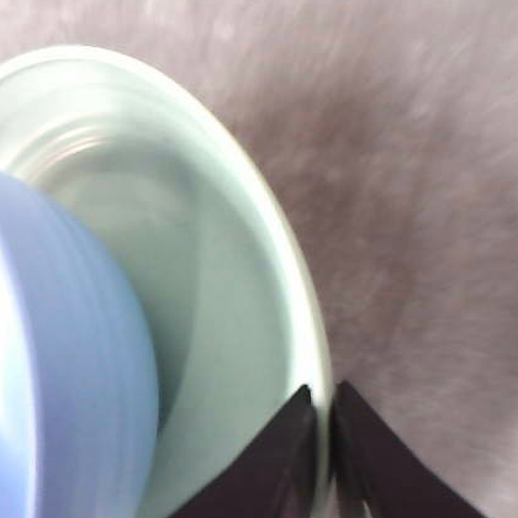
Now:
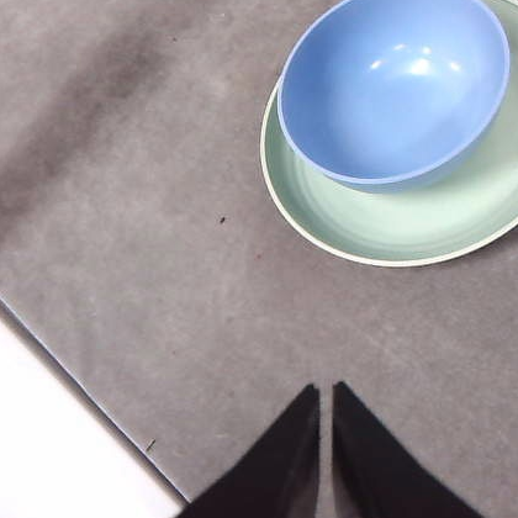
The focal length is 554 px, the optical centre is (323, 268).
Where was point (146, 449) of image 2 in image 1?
out of view
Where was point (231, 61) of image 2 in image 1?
out of view
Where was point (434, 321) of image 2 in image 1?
out of view
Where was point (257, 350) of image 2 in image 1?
out of view
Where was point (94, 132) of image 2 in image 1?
out of view
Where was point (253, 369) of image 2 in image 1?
out of view
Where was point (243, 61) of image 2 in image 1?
hidden
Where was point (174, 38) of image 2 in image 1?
out of view
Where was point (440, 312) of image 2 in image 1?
out of view
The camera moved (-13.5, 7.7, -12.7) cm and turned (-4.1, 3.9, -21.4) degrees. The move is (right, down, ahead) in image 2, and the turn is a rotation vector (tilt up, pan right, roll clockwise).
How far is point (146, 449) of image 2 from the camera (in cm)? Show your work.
Same point in image 1: out of view, so can't triangulate
Depth ≈ 36.0 cm
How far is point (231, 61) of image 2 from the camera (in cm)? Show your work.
Same point in image 1: out of view, so can't triangulate
Depth ≈ 44.4 cm
